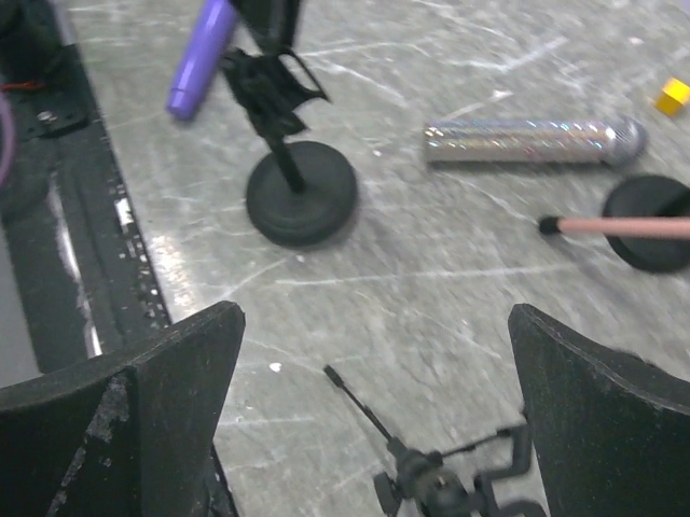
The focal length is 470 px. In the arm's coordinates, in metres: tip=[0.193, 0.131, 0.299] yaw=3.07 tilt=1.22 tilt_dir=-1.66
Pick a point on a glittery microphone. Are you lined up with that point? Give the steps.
Glittery microphone: at (459, 140)
Going straight down, the gripper lands at: (375, 388)
Error right in the picture: about 0.084 m
Error up in the picture: about 0.244 m
Picture right, in the arm's axes = (cos(yaw), sin(yaw)) = (cos(3.07), sin(3.07)) = (-0.997, 0.072)
Picture up, in the arm's axes = (-sin(yaw), cos(yaw)) = (-0.072, -0.997)
Move = error right * picture right + error up * picture up = 0.084 * (-0.997, 0.072) + 0.244 * (-0.072, -0.997) = (-0.101, -0.237) m
Goal = tip + move = (0.193, 0.131) + (-0.101, -0.237) = (0.092, -0.106) m
Length of the move = sqrt((-0.101)^2 + (-0.237)^2) = 0.258 m
Lined up (within 0.02 m)? 0.258 >= 0.02, so no
